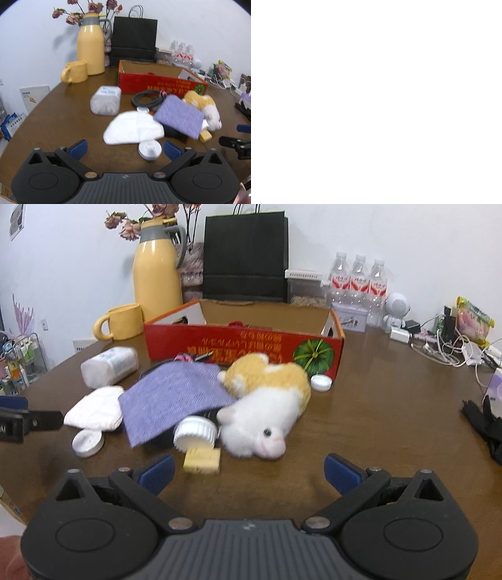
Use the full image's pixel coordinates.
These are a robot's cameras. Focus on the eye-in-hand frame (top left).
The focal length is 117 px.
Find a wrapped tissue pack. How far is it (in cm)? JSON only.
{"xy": [107, 100], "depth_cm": 25.7}
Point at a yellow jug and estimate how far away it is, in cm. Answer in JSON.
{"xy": [91, 47], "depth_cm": 44.4}
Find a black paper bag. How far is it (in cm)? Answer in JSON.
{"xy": [134, 40], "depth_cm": 57.2}
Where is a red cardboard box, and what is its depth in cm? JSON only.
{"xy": [158, 84], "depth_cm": 34.2}
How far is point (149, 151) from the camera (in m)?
0.184
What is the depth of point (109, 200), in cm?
4.1
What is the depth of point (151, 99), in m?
0.345
